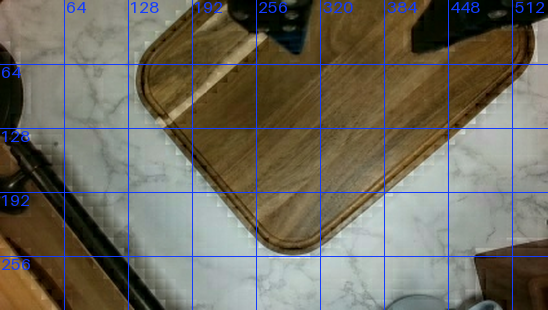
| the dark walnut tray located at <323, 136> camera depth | 17.7 inches. |
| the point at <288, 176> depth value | 17.7 inches. |
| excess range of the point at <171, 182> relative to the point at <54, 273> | 3.2 inches. |
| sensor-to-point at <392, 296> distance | 17.5 inches. |
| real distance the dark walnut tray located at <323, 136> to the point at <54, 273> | 12.2 inches. |
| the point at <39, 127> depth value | 19.4 inches. |
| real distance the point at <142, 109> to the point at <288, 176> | 7.7 inches. |
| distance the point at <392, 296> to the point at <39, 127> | 18.3 inches. |
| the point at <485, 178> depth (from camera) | 17.6 inches. |
